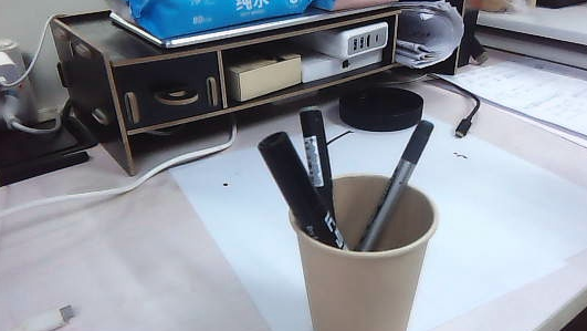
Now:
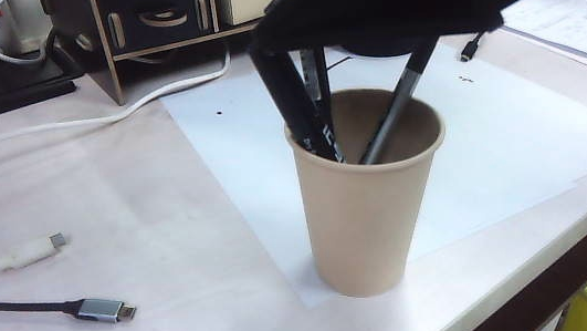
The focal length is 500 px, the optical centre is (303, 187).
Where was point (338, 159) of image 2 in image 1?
[339, 246]
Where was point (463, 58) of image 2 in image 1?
[457, 134]
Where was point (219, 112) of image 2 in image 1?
[225, 183]
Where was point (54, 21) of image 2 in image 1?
[71, 93]
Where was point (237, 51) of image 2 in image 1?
[243, 123]
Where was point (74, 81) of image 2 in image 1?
[87, 151]
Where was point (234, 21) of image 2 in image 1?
[242, 98]
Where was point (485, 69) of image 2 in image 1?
[479, 146]
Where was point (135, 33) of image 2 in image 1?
[149, 111]
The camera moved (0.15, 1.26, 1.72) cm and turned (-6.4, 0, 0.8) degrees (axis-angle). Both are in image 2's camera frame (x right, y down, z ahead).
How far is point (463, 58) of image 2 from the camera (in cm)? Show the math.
Same point in image 1: (457, 134)
Lens distortion: small
Without the rotation = (457, 134) rotated by (6.4, 0, -0.8) degrees = (459, 74)
Disparity in y = 74 - 58 = 16 px
Pixels from centre = 74 - 187 = -113 px
Depth = (focal length × move down - pixels from centre × move ahead) / disparity = (500 × 1.26 - (-113) × 1.72) / 16 = (630 - (-194.36)) / 16 = 824.36 / 16 = 51.5 cm
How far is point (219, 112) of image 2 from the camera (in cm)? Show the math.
Same point in image 1: (225, 183)
Lens distortion: small
Without the rotation = (225, 183) rotated by (6.4, 0, -0.8) degrees = (224, 128)
Disparity in y = 128 - 112 = 16 px
Pixels from centre = 128 - 187 = -59 px
Depth = (focal length × move down - pixels from centre × move ahead) / disparity = (500 × 1.26 - (-59) × 1.72) / 16 = (630 - (-101.48)) / 16 = 731.48 / 16 = 45.7 cm
